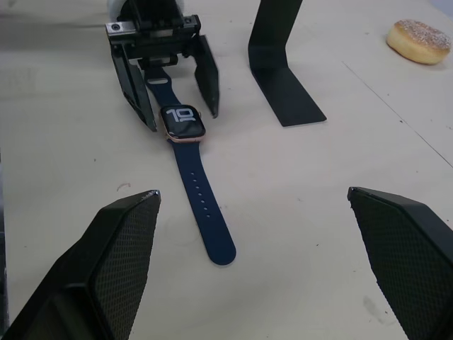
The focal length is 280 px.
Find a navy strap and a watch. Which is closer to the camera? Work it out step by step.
Navy strap: pixel (219, 244), depth ≈ 19.5 cm
Watch: pixel (182, 124), depth ≈ 23.7 cm
Depths: 19.5 < 23.7
Closer: navy strap
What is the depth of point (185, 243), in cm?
19.2
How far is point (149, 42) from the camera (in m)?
0.242
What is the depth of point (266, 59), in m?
0.339
